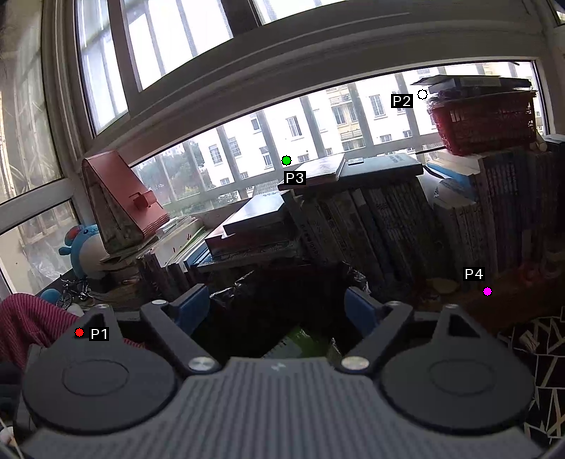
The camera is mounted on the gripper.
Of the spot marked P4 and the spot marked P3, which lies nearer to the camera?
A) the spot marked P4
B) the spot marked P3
A) the spot marked P4

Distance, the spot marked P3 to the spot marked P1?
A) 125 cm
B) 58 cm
B) 58 cm

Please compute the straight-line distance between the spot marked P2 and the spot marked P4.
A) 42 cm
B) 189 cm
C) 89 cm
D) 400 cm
A) 42 cm

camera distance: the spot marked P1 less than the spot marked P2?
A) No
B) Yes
B) Yes

